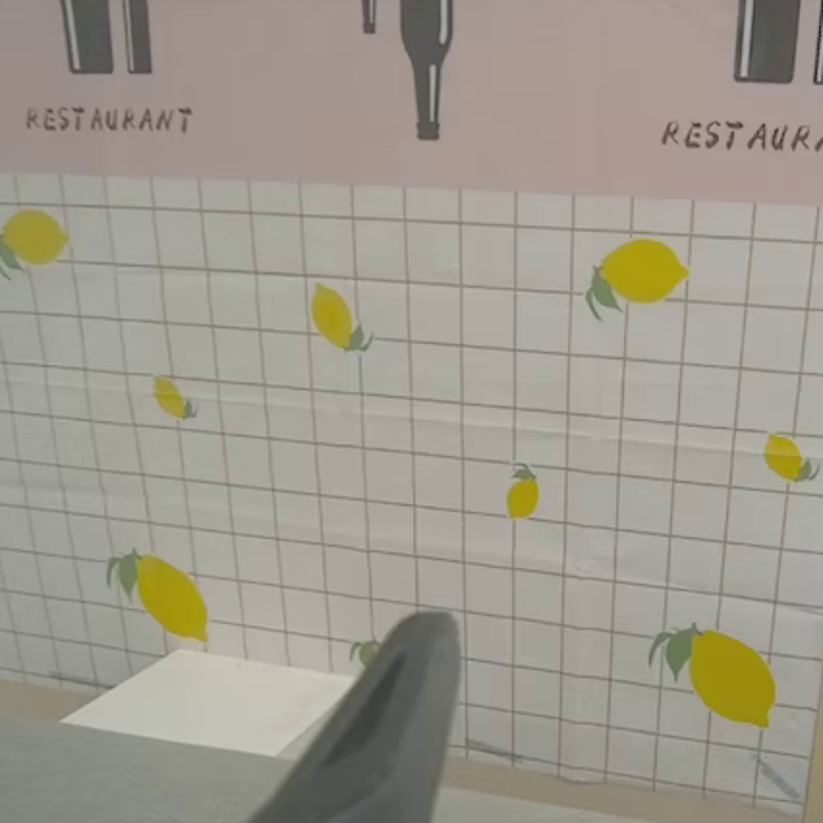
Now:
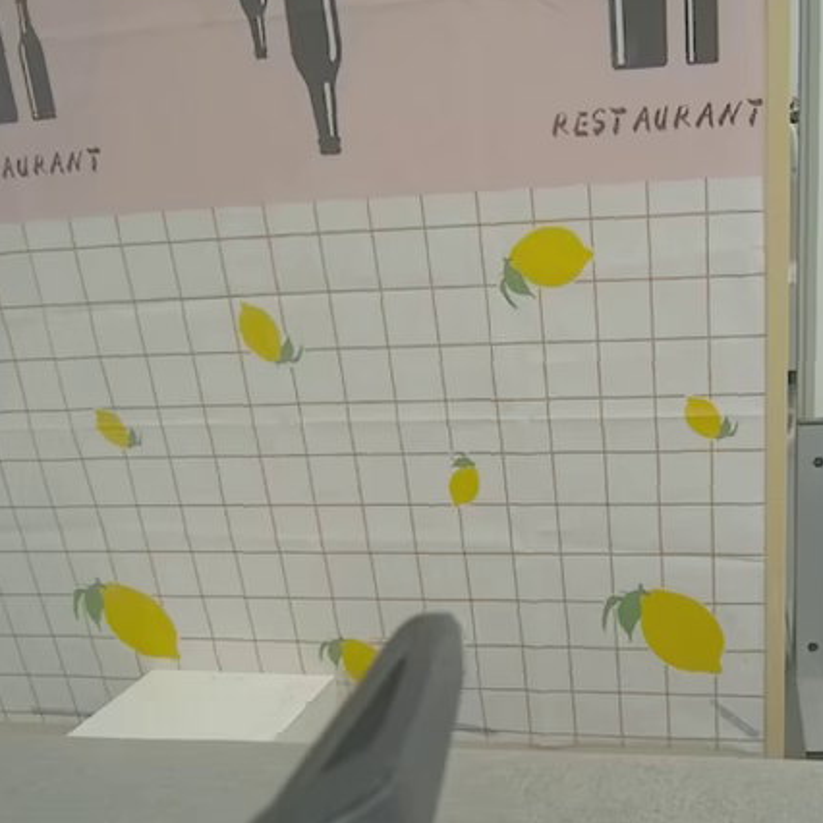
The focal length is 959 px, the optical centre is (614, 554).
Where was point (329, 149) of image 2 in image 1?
[426, 135]
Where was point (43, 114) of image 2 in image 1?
[139, 69]
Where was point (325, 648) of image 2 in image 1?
[356, 648]
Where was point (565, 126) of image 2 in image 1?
[676, 135]
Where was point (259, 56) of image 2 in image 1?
[367, 31]
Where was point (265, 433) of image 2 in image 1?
[324, 420]
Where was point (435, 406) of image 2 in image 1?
[503, 413]
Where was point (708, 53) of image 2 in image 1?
out of view
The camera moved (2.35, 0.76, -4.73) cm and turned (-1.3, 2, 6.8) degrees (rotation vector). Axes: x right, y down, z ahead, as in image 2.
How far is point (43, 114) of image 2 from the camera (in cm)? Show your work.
Same point in image 1: (139, 69)
Lens distortion: too large to triangulate
Estimated depth ≈ 84.9 cm
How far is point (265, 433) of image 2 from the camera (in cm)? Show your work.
Same point in image 1: (324, 420)
Lens distortion: small
Without the rotation = (324, 420) rotated by (1.3, -2, -6.8) degrees = (271, 434)
Shift in x = 271 - 265 = 6 px, too small to triangulate
Estimated depth ≈ 92.8 cm
